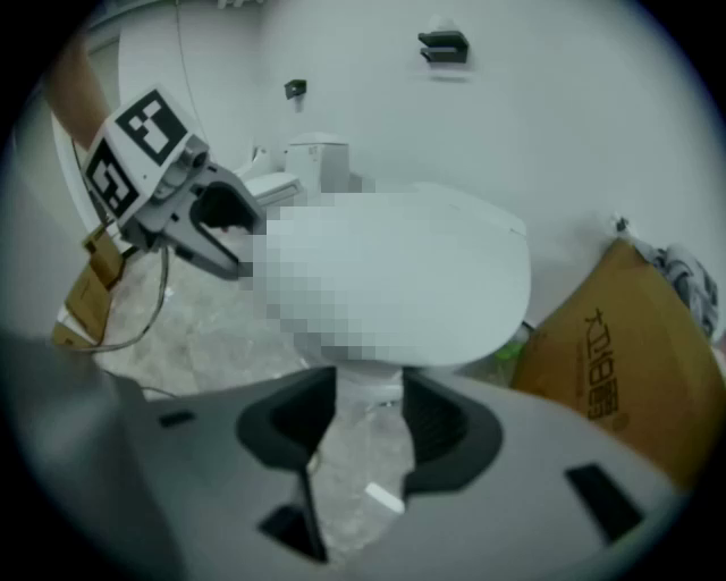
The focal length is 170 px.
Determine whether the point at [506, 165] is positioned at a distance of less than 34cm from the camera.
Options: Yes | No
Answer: No
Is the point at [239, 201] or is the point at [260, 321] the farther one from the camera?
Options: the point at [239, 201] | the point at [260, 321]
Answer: the point at [260, 321]
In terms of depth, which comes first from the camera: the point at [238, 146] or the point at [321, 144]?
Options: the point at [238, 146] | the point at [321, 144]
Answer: the point at [321, 144]
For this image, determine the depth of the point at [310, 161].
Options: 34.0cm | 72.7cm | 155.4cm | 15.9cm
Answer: 72.7cm
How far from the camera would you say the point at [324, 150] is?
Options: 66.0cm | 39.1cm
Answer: 66.0cm
